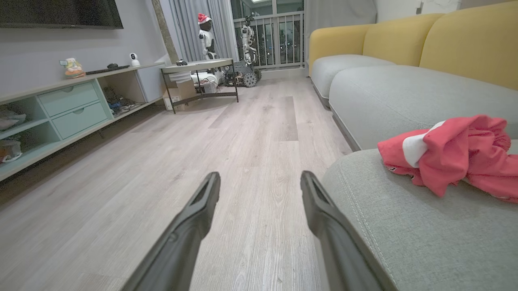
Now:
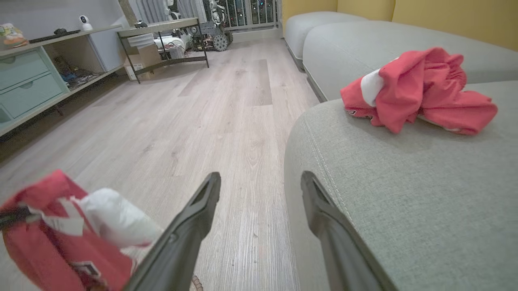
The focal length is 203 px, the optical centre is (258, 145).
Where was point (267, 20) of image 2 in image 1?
[294, 60]
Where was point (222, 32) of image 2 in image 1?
[252, 71]
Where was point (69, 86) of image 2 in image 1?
[114, 113]
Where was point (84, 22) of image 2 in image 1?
[133, 58]
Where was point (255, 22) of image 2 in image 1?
[283, 61]
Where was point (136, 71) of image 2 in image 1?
[173, 103]
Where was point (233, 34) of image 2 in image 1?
[262, 72]
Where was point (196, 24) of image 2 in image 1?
[231, 64]
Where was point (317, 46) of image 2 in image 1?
[345, 88]
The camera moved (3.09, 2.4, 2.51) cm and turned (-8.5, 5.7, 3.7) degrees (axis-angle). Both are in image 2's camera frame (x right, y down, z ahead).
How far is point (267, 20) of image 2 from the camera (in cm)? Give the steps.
Same point in image 1: (294, 60)
Lens distortion: small
Corrected for the turn = (294, 60) rotated by (8.5, -5.7, -3.7) degrees = (269, 22)
Shift in x = 269 - 267 = 2 px, too small to triangulate
Depth ~ 345.9 cm
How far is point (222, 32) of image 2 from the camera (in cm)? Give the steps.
Same point in image 1: (252, 71)
Lens distortion: small
Corrected for the turn = (252, 71) rotated by (8.5, -5.7, -3.7) degrees = (224, 35)
Shift in y = 35 - 32 = 3 px, too small to triangulate
Depth ~ 292.9 cm
